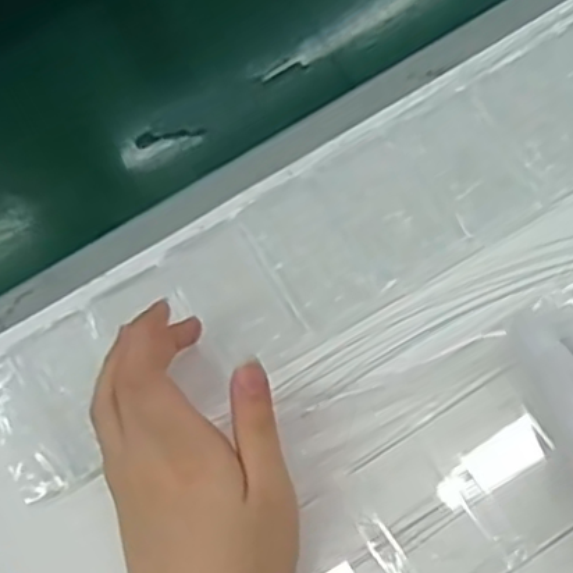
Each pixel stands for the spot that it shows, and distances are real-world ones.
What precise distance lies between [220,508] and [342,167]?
0.20 m

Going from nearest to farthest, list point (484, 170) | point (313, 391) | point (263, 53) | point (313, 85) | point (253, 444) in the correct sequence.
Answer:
point (253, 444)
point (313, 391)
point (484, 170)
point (313, 85)
point (263, 53)

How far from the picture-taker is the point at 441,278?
1.397 feet

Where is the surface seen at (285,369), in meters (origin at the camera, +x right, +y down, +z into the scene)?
(0.000, 0.040, 0.415)

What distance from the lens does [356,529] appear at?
376 millimetres

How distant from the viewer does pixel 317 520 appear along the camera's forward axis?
38.1cm

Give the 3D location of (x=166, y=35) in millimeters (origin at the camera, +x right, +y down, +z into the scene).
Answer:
(-114, -241, 892)

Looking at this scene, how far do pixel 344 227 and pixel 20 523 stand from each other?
21.3 cm

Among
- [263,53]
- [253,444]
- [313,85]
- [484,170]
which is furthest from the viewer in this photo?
[263,53]

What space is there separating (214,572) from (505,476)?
135mm

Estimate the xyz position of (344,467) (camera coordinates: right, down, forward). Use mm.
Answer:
(26, 83, 384)

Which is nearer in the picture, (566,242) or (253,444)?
(253,444)

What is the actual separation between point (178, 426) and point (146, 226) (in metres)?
0.16

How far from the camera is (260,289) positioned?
17.31 inches

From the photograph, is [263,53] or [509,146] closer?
[509,146]

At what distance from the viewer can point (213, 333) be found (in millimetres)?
432

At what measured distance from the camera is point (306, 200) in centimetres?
46.1

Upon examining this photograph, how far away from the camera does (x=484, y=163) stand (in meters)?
0.45

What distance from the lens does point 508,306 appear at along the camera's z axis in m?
0.41

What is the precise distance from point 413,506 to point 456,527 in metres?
0.02

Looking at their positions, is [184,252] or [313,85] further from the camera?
[313,85]

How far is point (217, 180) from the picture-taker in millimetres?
489

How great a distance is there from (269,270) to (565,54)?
201 mm
